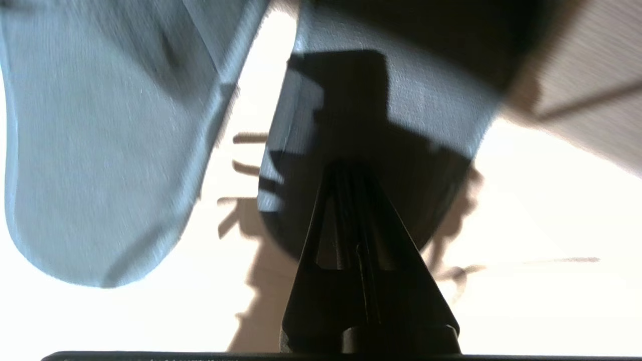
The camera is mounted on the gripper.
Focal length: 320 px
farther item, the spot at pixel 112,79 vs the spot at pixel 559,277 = spot at pixel 559,277
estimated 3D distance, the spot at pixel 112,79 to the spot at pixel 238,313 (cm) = 13.8
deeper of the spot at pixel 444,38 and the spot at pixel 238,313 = spot at pixel 238,313
